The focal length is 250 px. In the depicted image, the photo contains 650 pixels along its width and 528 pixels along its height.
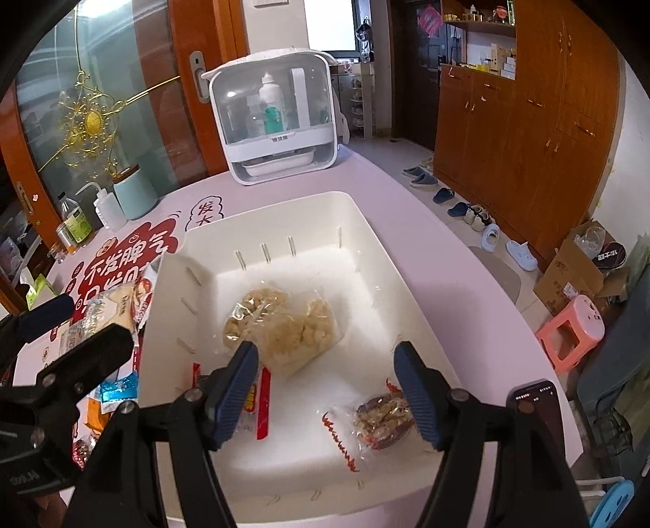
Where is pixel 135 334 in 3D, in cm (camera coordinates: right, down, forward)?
(-27.1, 7.8, 27.3)

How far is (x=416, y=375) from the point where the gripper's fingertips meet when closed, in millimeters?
55

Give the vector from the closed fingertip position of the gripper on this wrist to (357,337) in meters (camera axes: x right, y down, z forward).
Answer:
(0.034, 0.026, 0.136)

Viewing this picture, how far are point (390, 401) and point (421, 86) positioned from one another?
3.12m

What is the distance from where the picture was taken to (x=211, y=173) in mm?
636

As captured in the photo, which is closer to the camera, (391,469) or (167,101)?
(391,469)

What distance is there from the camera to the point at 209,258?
1.045 feet

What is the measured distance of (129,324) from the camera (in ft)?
0.90

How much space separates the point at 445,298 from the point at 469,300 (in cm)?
3.4

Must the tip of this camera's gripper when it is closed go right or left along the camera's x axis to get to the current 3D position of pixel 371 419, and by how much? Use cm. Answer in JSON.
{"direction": "right", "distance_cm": 3.7}

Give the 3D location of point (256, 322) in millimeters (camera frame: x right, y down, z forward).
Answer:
(-73, 45, 250)

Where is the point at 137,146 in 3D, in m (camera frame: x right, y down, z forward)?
(-0.549, -0.390, 0.489)

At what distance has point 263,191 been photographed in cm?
50.5

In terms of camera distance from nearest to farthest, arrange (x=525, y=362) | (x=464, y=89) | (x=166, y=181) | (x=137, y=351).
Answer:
(x=525, y=362) → (x=137, y=351) → (x=166, y=181) → (x=464, y=89)

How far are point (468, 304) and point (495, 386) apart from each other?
111mm

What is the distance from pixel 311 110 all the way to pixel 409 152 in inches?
94.99

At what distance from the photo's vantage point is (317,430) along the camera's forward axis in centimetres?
20.3

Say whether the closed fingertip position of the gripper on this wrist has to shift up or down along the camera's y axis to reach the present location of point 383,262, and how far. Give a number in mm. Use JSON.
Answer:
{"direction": "up", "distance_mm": 53}

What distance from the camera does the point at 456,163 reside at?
1622 millimetres

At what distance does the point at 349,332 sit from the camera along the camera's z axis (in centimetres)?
27.0

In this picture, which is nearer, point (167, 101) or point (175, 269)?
point (175, 269)

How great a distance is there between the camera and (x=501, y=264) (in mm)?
734

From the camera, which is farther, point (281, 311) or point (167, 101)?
point (167, 101)

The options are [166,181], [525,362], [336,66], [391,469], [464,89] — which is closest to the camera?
[391,469]

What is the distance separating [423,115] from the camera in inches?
89.11

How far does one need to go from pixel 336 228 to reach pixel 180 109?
584mm

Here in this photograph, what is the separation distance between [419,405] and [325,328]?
0.596ft
